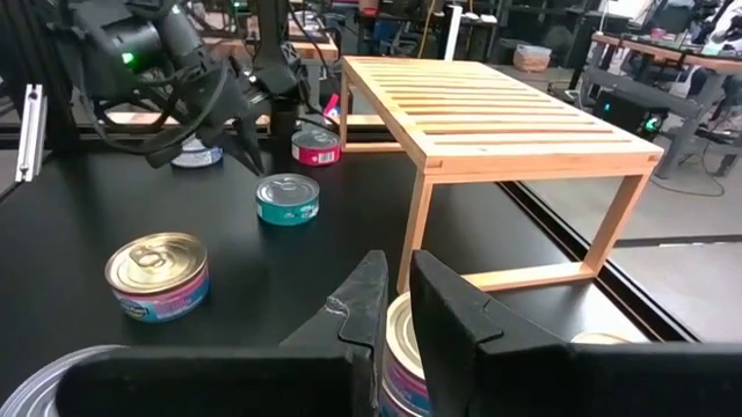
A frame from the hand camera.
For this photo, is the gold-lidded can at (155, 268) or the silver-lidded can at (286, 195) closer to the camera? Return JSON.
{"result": "gold-lidded can"}
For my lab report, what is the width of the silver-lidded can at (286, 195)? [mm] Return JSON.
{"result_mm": 78}
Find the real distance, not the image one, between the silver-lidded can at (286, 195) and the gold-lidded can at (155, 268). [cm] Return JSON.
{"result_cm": 18.7}
